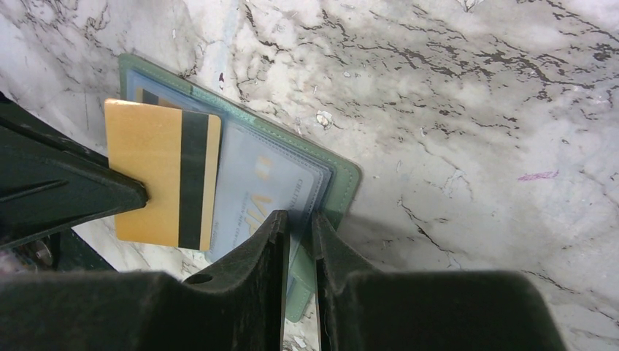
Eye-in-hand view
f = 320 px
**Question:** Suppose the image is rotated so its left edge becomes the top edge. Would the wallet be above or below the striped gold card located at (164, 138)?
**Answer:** below

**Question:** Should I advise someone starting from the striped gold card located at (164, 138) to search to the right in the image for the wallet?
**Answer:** yes

